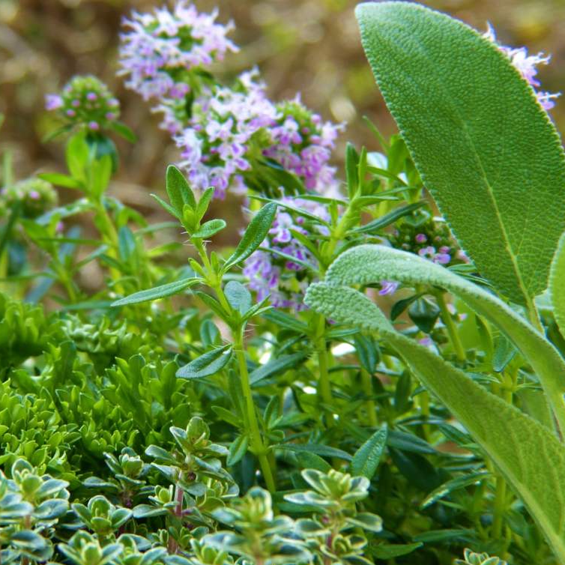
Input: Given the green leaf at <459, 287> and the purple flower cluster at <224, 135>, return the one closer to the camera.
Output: the green leaf
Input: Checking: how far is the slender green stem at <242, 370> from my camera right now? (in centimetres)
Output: around 24.2 cm
